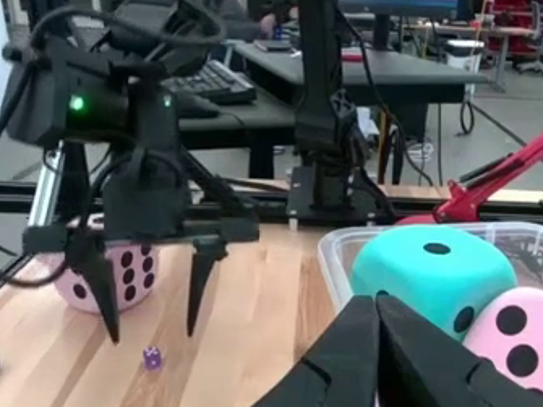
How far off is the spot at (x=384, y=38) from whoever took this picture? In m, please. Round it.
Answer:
1.50
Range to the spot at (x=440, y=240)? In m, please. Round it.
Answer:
0.33
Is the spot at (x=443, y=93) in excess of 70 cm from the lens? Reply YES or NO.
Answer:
YES
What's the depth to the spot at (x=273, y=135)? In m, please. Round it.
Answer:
1.04
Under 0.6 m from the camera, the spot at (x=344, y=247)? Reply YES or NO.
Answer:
YES
